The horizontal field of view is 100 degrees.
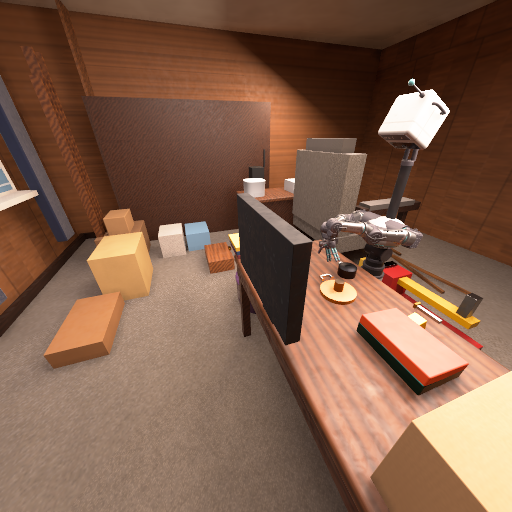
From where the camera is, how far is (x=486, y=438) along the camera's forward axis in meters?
0.335

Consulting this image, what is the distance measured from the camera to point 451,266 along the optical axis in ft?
8.522

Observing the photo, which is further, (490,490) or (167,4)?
(167,4)

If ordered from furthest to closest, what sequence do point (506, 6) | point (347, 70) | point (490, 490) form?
point (347, 70) > point (506, 6) > point (490, 490)

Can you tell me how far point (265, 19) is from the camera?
2.646m

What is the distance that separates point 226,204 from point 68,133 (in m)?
1.989

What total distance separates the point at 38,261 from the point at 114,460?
8.295ft

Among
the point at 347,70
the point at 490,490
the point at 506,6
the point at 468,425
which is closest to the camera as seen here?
the point at 490,490

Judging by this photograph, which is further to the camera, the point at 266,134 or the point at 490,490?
the point at 266,134

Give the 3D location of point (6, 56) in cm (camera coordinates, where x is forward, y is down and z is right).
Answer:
(240.9, -227.5, -284.5)

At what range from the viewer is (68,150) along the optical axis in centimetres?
208.0

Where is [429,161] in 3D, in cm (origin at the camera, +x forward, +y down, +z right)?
(323.1, -144.5, 265.3)

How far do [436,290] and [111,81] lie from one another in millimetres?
4646

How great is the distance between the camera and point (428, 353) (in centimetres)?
66.3

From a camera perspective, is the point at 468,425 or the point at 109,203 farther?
the point at 109,203

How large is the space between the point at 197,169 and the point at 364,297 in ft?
9.535

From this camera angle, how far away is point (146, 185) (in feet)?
9.818

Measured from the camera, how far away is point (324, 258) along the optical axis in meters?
1.344

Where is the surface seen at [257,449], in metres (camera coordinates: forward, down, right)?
(1.101, 1.009, 0.008)

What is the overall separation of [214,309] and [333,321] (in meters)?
1.347

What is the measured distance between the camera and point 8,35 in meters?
2.348

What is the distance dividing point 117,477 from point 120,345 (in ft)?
2.774

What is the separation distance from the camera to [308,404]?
63.1 cm
